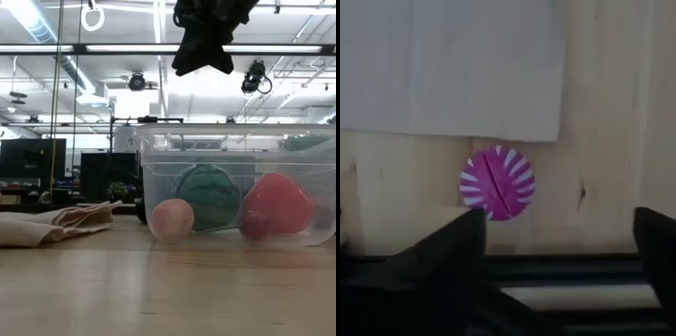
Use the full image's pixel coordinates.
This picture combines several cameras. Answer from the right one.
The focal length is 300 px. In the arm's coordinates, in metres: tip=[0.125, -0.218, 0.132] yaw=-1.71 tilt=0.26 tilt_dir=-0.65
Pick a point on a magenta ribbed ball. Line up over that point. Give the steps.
Magenta ribbed ball: pixel (497, 182)
Where the gripper would land: (530, 179)
Offset right in the picture ≈ -0.023 m
Offset up in the picture ≈ 0.000 m
Picture right, in the arm's axes = (cos(yaw), sin(yaw)) = (cos(-1.71), sin(-1.71)) = (-0.139, -0.990)
Picture up, in the arm's axes = (-sin(yaw), cos(yaw)) = (0.990, -0.139)
Move = offset right · picture right + offset up · picture up = -0.023 · (-0.139, -0.990) + 0.000 · (0.990, -0.139) = (0.003, 0.023) m
Target = tip + move = (0.125, -0.218) + (0.003, 0.023) = (0.128, -0.195) m
Distance to move = √(0.003² + 0.023²) = 0.023 m
Lined up to begin with (within 0.02 m)? 0.023 ≥ 0.02, so no
